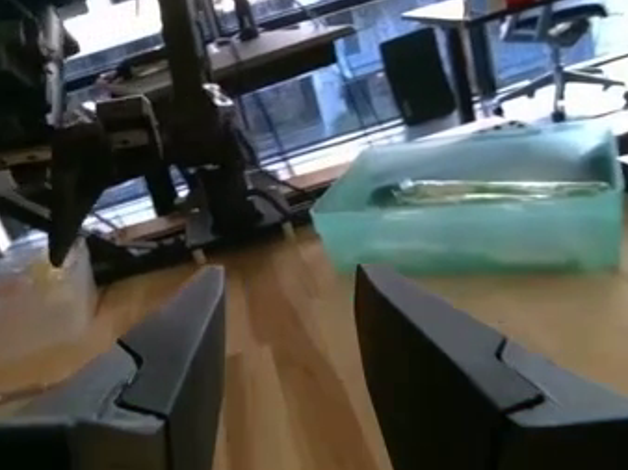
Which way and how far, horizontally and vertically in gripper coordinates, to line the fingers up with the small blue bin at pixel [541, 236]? right 22.0 cm, down 14.8 cm
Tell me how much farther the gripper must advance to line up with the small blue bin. roughly 32.8 cm
